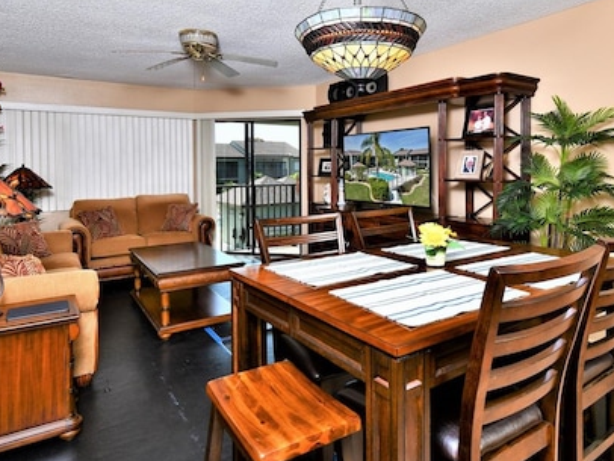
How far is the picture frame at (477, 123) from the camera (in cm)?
356.5
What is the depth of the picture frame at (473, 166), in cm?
360.8
